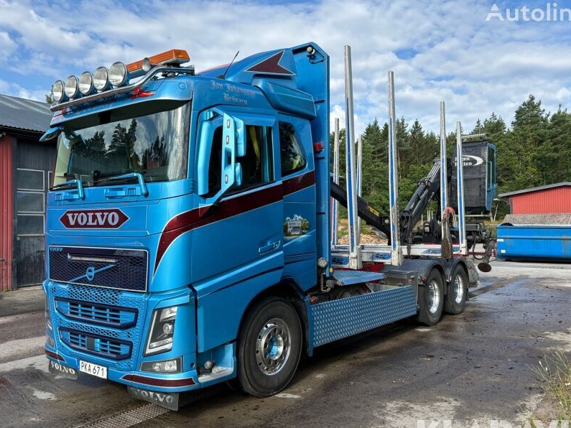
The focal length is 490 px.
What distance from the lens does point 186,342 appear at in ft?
13.4

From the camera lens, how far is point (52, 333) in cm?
495

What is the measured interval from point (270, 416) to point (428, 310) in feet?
15.9

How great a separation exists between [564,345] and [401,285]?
8.29ft

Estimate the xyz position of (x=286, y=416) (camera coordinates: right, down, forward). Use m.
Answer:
(0.01, 1.92, 4.59)

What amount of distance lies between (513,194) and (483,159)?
24691 mm

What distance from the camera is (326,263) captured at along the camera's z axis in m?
5.86

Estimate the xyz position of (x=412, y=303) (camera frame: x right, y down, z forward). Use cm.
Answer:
(212, 149, 811)

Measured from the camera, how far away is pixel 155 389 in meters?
4.08

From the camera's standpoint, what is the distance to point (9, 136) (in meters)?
12.7

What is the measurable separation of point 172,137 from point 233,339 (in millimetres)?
1907

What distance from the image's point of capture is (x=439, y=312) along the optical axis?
9.01 m

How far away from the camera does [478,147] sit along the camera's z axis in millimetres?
11534

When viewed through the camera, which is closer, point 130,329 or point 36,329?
point 130,329

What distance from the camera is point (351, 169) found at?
6558 mm

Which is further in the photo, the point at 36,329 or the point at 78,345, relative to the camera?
the point at 36,329

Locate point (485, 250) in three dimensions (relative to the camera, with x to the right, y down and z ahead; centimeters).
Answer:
(471, 85, 1142)

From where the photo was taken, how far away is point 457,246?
9859 millimetres

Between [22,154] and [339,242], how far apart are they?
8885 millimetres

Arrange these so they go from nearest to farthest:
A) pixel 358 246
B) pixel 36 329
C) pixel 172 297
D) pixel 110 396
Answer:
pixel 172 297 → pixel 110 396 → pixel 358 246 → pixel 36 329

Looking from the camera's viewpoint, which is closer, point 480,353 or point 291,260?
point 291,260

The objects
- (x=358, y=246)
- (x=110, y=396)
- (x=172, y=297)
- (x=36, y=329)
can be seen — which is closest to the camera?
(x=172, y=297)

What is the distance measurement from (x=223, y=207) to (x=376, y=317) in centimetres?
347
